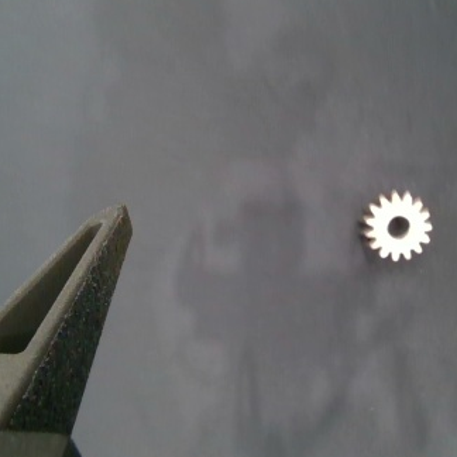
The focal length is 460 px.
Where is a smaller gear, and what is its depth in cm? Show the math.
Position in the image: (399, 227)
Opposite edges: (392, 191), (401, 256)
Size in pixels = √((401 − 392)² + (256 − 191)²) = 66 px
Real size ≈ 4.2 cm
Distance = focal length × real size / size in pixels = 460 × 4.2 / 66 = 29.3 cm
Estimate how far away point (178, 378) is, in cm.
31.9
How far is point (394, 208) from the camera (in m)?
0.287
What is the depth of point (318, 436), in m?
0.325
